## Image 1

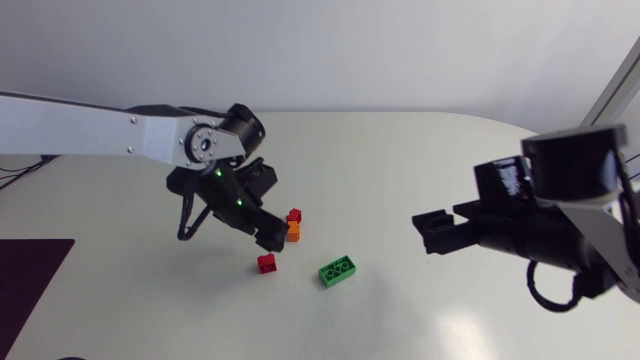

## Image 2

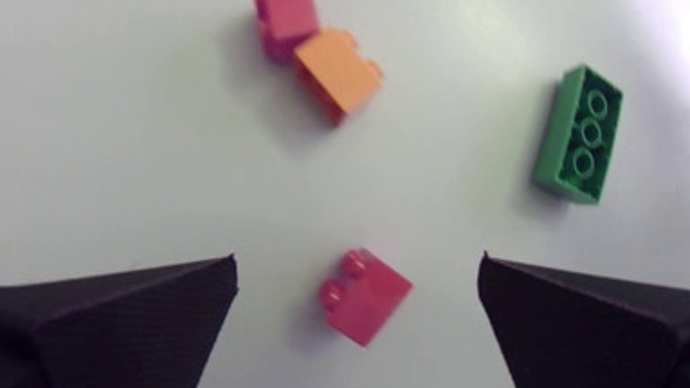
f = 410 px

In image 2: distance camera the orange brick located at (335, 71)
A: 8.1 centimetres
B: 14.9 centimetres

B: 14.9 centimetres

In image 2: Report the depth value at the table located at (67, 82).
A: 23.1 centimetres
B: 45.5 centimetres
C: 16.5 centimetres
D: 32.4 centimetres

C: 16.5 centimetres

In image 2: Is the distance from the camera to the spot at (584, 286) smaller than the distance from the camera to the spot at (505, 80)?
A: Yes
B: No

A: Yes

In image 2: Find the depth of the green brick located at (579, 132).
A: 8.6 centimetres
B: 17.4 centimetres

B: 17.4 centimetres

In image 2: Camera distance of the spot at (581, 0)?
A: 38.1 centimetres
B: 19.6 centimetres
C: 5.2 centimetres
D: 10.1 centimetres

B: 19.6 centimetres

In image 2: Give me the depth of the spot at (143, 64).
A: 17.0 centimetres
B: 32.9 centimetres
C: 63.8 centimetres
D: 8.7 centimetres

A: 17.0 centimetres

